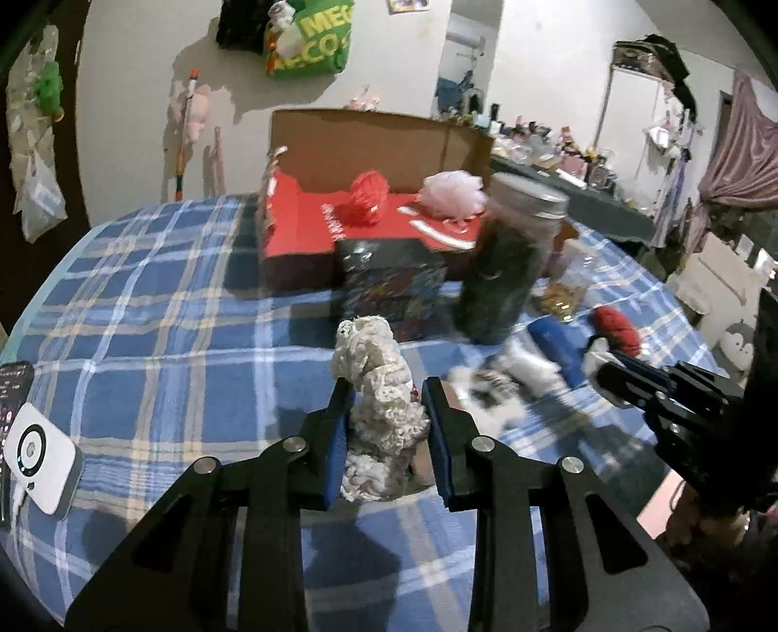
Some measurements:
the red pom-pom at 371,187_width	4.0 cm
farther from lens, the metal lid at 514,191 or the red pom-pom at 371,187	The red pom-pom
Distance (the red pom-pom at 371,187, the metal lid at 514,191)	21.7 cm
